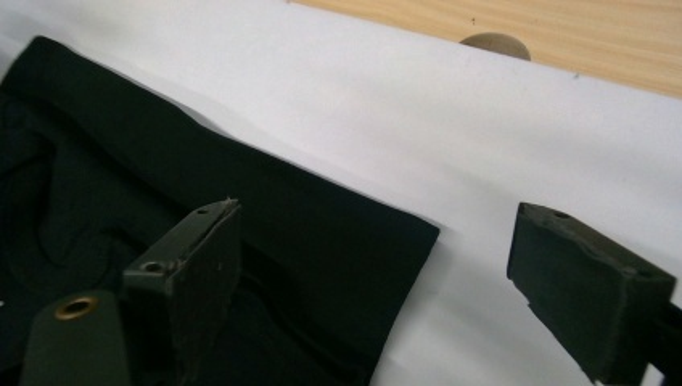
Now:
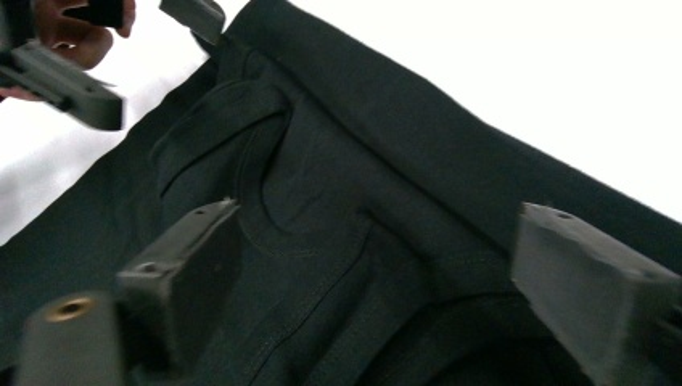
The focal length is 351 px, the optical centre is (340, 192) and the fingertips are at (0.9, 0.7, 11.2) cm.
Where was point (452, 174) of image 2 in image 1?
[201, 185]
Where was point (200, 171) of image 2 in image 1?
out of view
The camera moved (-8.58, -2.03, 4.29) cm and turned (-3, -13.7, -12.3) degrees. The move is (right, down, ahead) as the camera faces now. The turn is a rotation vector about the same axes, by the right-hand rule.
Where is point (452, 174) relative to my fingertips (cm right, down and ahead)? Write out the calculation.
Match in image 1: (201, 185)
Lens distortion: small
With the camera's turn undone = (201, 185) rotated by (3, 13.7, 12.3) degrees = (297, 148)
Shift in x = 297 - 452 = -155 px
Pixels from centre = 297 - 340 = -43 px
Depth = (focal length * move right - pixels from centre * move ahead) / shift = (351 * (-8.58) - (-43) * 4.29) / (-155) = (-3011.58 - (-184.47)) / (-155) = -2827.11 / (-155) = 18.2 cm
Right of the camera = (x - centre x) * depth / focal length = (452 - 340) * 18.2 / 351 = 5.8 cm
Down from the camera = (y - centre y) * depth / focal length = (174 - 192) * 18.2 / 351 = -0.9 cm
From the fingertips = (right, down, depth) - fingertips = (5.8, -0.9, 18.2) - (0.9, 0.7, 11.2) = (4.9, -1.6, 7.0) cm
Between the fingers? no
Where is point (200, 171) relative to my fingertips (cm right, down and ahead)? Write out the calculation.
Match in image 1: out of view, so can't triangulate
Depth by eye: about 22.9 cm
Right of the camera = (x - centre x) * depth / focal length = (200 - 340) * 22.9 / 351 = -9.1 cm
Down from the camera = (y - centre y) * depth / focal length = (171 - 192) * 22.9 / 351 = -1.4 cm
From the fingertips = (right, down, depth) - fingertips = (-9.1, -1.4, 22.9) - (0.9, 0.7, 11.2) = (-10.0, -2.1, 11.7) cm
Between the fingers? no
